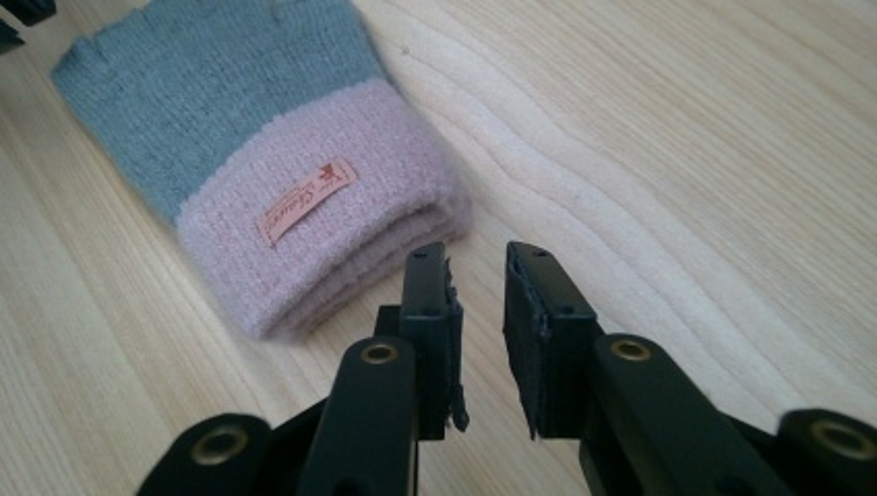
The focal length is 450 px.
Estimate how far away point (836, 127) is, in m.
0.16
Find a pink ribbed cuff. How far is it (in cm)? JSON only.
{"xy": [282, 284], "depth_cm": 12.9}
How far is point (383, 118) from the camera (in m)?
0.15
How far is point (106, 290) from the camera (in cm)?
16.4
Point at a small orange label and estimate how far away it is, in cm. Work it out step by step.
Location: (334, 176)
Edge pixels: (262, 232), (348, 164)
Apparent span = sqrt((348 - 262)**2 + (232 - 164)**2) = 110 px
Actual span ~ 3.3 cm
Depth = focal length * actual span / apparent span = 450 * 3.3 / 110 = 13.5 cm
